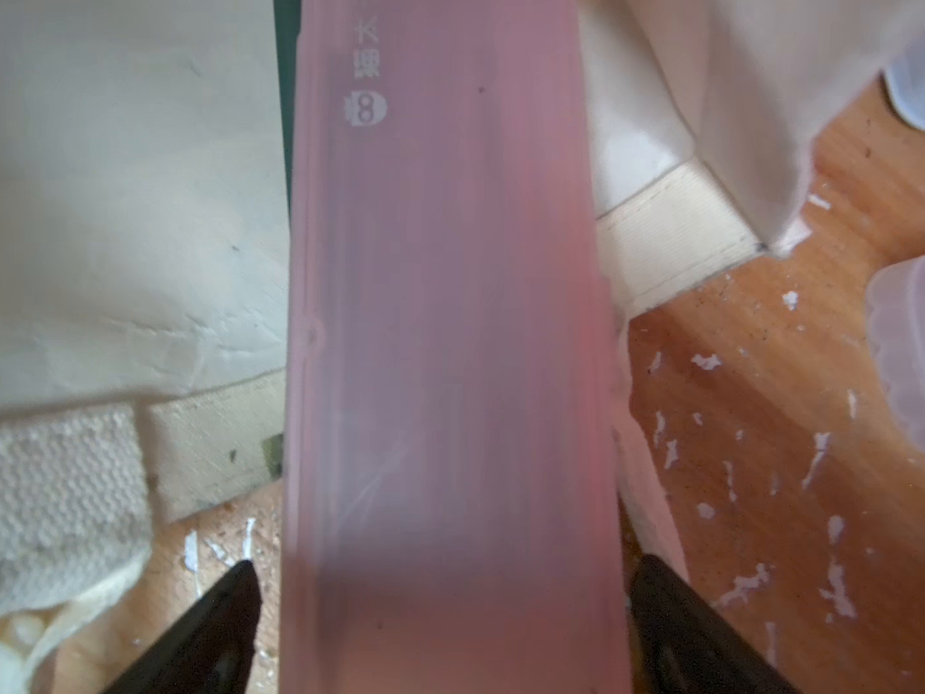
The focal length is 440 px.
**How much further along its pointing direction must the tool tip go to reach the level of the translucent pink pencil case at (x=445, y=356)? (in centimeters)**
2.0

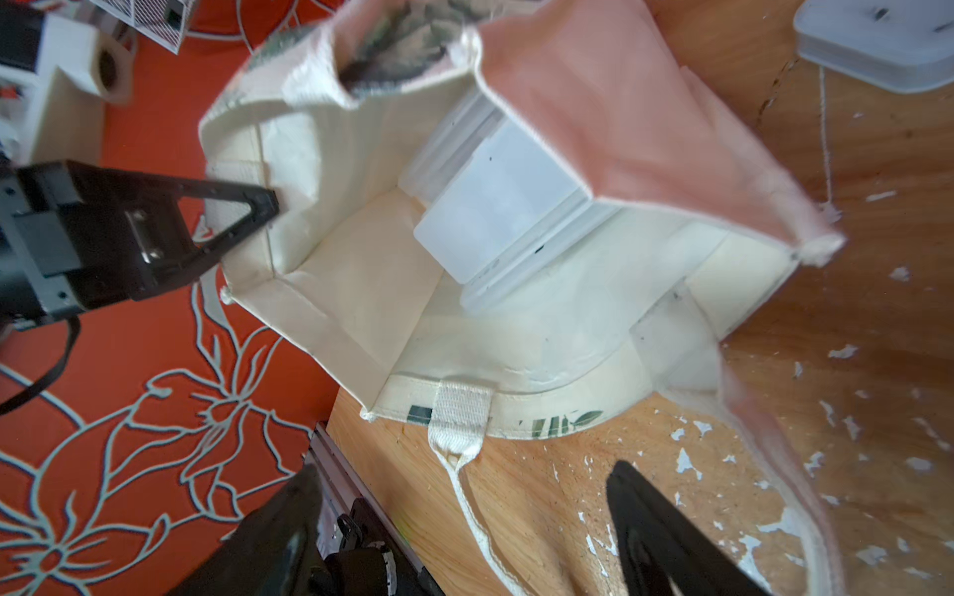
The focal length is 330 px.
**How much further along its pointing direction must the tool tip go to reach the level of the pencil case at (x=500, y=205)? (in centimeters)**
18.5

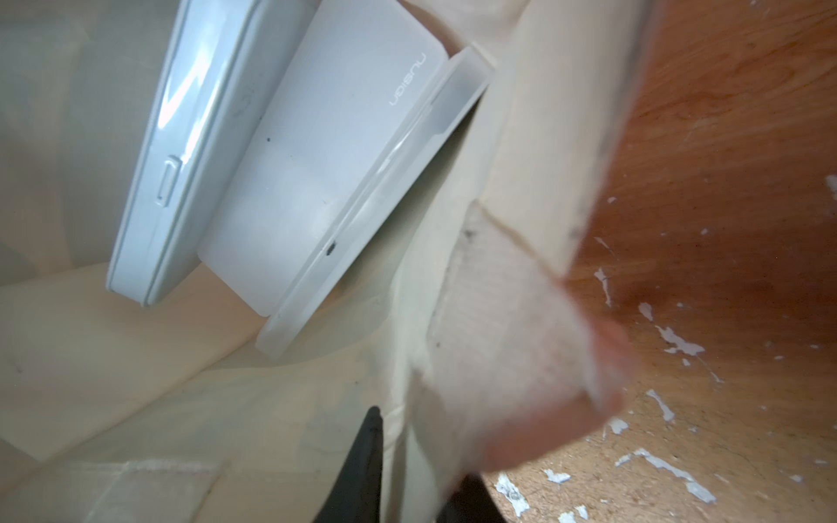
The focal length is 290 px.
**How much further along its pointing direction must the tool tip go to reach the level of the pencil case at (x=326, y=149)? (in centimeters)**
11.5

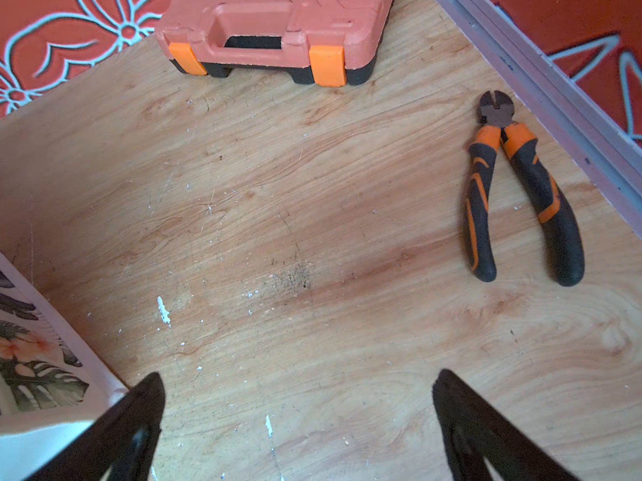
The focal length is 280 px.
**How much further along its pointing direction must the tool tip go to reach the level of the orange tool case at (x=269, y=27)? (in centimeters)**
31.1

